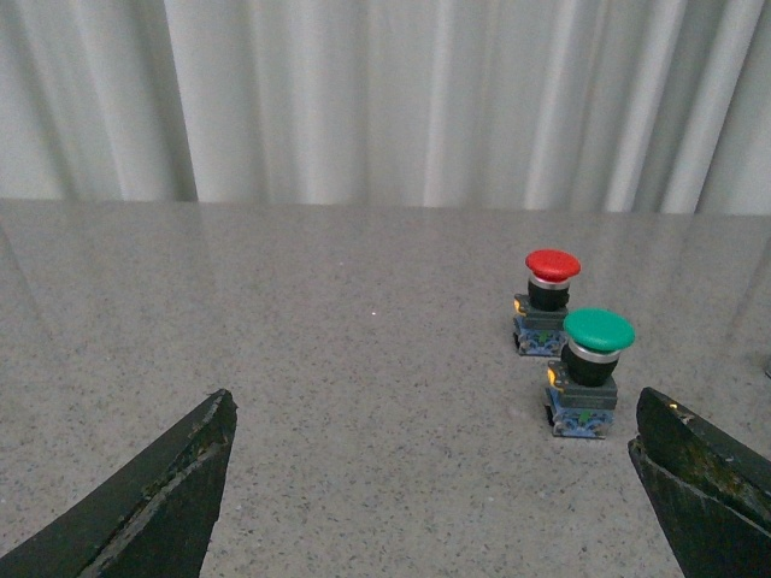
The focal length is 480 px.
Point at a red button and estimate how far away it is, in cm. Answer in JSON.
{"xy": [552, 265], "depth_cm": 33.6}
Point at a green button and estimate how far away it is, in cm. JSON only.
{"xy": [598, 330], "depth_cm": 26.5}
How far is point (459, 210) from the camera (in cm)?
65.3
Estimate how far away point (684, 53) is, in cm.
58.6
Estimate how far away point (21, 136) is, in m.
0.623
